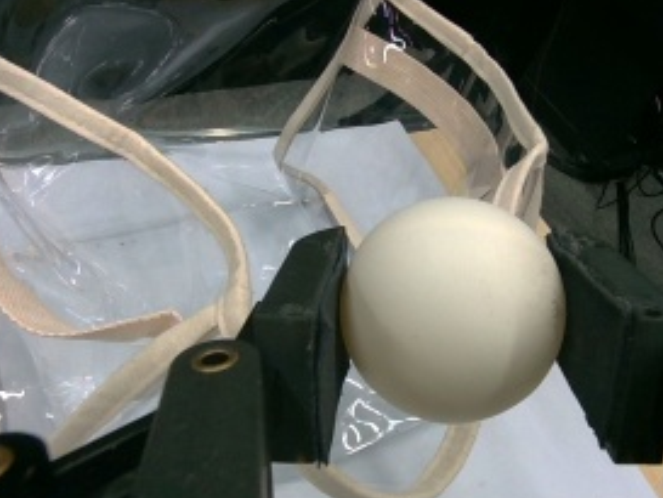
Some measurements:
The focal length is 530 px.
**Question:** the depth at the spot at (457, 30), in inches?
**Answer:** around 11.2 inches

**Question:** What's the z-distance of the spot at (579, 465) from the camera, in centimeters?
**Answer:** around 32.7 centimeters

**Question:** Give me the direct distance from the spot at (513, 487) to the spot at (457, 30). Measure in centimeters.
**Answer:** around 27.3 centimeters

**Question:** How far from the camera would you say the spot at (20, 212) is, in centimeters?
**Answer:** around 38.4 centimeters

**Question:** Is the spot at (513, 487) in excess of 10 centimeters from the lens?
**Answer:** yep

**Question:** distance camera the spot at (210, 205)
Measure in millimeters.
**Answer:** around 184 millimeters

